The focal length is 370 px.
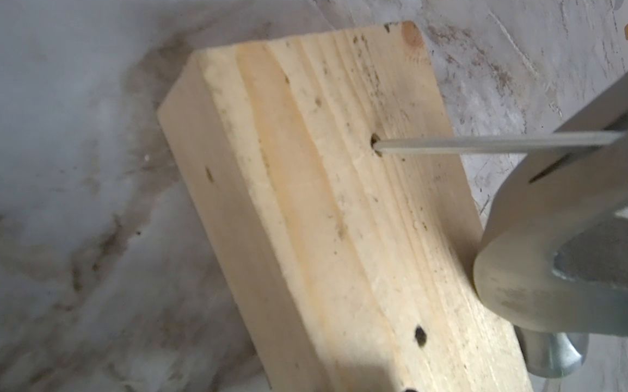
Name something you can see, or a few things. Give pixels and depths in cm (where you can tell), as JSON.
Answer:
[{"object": "wooden block", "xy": [368, 267], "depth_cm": 9.3}, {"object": "nail", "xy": [480, 145]}]

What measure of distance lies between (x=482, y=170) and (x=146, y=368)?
18.0cm

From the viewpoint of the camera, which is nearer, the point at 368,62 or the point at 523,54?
the point at 368,62

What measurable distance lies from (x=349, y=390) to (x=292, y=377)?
0.75 inches

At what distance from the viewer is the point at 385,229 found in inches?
3.83

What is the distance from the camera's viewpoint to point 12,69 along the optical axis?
0.09m

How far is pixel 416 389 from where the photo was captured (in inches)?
3.76

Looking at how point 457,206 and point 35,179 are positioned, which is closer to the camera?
point 35,179

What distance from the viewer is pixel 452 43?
198mm

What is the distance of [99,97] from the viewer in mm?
101

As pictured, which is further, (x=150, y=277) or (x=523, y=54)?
(x=523, y=54)

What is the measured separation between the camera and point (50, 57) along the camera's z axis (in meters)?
0.10

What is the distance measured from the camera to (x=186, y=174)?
105 mm

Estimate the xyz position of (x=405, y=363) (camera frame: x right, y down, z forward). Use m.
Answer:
(0.025, 0.042, 0.095)

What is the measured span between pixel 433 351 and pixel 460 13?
18.2 centimetres

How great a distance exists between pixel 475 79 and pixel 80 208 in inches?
7.84

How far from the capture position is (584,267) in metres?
0.09

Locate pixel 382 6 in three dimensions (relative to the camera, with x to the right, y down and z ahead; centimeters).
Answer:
(3.2, -8.1, 16.8)
